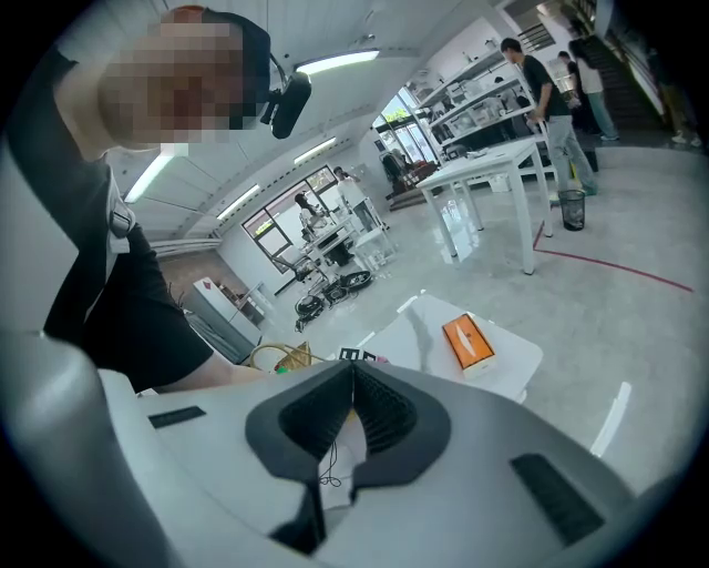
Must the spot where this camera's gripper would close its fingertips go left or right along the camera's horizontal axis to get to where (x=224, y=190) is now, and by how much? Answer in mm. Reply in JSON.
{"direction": "left", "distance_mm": 2621}

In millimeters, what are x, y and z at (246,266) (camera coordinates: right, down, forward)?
(-3082, -383, 4180)

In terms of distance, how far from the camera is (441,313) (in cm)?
57.5

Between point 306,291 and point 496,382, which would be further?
point 306,291

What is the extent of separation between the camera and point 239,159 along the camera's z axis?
224.2 centimetres

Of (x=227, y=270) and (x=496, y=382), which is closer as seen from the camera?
(x=496, y=382)

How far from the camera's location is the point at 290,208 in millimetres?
4301

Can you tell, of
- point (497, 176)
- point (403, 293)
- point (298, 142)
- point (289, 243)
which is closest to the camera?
point (403, 293)

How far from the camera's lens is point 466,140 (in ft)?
7.279

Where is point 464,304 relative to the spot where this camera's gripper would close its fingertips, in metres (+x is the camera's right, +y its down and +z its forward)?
(0.738, 0.110, 0.911)

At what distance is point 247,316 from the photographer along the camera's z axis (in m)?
3.566

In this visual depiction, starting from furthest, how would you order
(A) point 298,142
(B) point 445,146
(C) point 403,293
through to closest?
(A) point 298,142
(B) point 445,146
(C) point 403,293

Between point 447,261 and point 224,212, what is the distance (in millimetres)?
4134

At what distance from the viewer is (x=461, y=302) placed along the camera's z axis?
105.0cm

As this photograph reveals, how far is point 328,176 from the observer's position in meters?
4.411

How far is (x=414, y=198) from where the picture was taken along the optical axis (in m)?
4.112

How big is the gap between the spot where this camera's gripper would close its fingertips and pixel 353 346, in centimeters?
133.8

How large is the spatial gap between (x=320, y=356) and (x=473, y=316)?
4.506ft

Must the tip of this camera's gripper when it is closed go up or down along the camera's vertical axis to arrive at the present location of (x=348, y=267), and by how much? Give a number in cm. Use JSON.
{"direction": "up", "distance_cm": 28.5}

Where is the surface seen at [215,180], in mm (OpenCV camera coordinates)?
(-2570, -1821, 2231)

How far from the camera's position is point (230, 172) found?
2.384 metres

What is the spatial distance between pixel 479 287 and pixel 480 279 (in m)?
0.095

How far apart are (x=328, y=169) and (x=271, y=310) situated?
4.232 m

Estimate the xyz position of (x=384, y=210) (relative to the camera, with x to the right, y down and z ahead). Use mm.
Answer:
(891, -2235, 5060)

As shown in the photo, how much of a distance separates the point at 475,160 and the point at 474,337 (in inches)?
45.07

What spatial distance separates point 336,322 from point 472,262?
1.467 m

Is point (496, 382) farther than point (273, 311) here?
No
